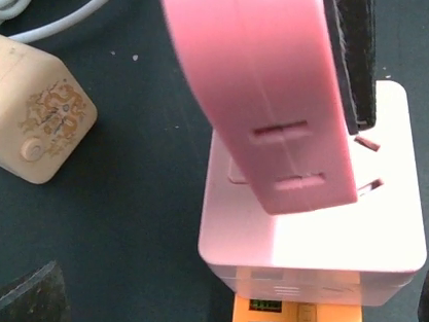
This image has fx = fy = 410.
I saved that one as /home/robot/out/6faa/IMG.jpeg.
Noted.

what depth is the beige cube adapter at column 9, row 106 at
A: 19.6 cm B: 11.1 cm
A
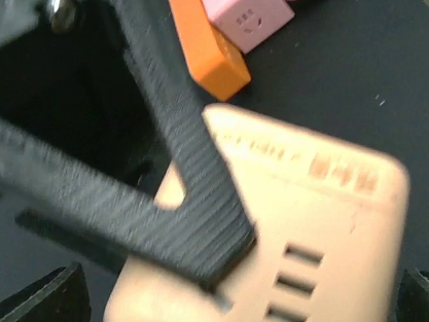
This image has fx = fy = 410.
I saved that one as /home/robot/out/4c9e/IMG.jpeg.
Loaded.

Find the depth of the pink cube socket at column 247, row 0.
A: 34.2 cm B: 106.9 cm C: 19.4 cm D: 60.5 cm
A
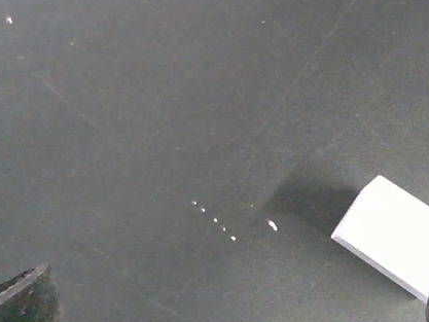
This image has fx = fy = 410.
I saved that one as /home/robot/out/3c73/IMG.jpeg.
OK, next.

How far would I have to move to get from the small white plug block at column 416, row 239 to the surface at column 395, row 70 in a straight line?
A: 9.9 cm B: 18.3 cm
A
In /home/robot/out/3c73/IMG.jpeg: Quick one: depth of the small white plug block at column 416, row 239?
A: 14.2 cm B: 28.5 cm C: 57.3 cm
A
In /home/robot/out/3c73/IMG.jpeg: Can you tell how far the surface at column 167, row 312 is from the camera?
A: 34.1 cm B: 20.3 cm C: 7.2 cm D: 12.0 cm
B
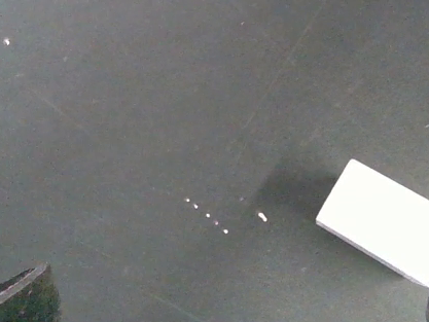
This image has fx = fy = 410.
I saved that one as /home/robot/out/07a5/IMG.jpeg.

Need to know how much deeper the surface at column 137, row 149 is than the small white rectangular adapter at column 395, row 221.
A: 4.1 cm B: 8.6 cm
B
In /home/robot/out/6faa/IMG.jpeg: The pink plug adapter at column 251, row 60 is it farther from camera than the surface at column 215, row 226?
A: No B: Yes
A
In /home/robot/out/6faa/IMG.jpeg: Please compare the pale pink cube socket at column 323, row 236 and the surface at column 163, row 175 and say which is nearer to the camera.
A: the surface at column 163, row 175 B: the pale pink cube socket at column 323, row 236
B
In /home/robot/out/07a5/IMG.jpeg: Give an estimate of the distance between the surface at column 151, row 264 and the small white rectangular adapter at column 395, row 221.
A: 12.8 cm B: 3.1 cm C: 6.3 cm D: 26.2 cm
A
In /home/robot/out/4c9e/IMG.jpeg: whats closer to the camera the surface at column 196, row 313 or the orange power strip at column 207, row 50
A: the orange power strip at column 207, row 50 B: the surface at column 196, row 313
B
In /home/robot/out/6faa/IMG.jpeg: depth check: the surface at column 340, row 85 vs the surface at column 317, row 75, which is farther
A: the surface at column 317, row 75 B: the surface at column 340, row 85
B
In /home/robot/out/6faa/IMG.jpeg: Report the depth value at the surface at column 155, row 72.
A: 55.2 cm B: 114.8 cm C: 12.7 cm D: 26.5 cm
D
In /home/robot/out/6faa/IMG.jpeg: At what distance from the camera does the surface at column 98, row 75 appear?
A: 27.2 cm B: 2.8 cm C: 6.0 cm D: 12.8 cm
A
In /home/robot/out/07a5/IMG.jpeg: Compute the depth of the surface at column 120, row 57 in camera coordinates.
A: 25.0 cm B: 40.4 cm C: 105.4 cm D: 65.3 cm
A
